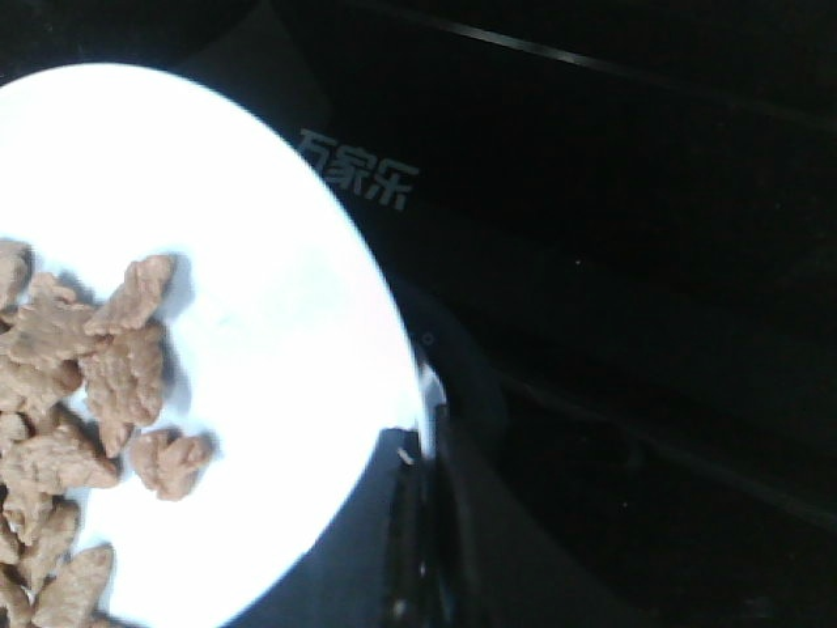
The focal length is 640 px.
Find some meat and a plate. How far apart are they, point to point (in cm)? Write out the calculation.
Meat: pixel (66, 605), depth ~ 15.6 cm
Plate: pixel (128, 162), depth ~ 14.1 cm
Gap in the image plane ~ 10.6 cm
Depth gap = 15.6 - 14.1 = 1.5 cm
Straight-line distance = sqrt(gap in the image plane**2 + depth gap**2) = sqrt(10.6**2 + 1.5**2) = 10.7 cm
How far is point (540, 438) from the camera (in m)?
0.18
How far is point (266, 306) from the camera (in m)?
0.14
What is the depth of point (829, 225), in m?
0.17
